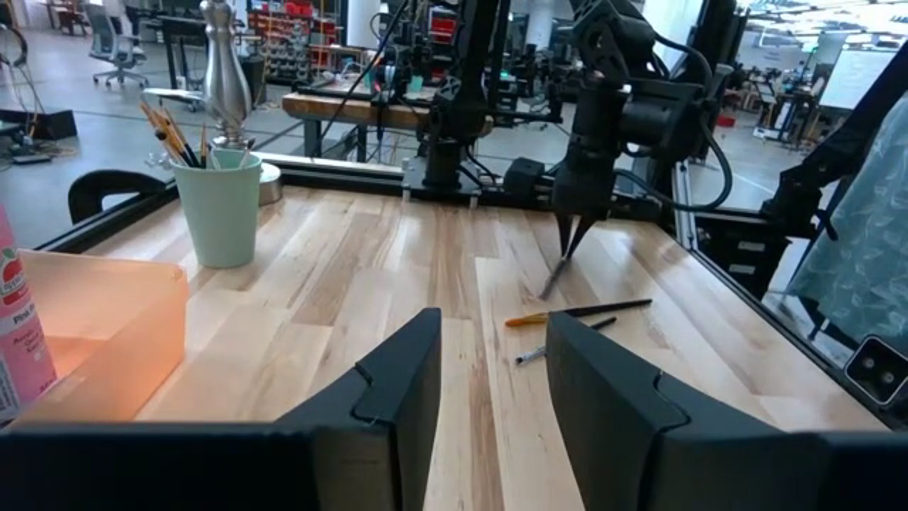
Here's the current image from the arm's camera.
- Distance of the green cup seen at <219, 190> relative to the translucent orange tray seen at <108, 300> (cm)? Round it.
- Around 14 centimeters.
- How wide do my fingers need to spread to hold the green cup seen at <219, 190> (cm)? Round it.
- Around 7 centimeters.
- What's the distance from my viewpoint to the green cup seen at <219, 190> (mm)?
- Around 434 millimeters.
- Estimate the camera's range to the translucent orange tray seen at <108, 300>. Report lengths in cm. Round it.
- Around 34 centimeters.
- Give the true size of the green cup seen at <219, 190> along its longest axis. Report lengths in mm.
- Around 121 millimeters.
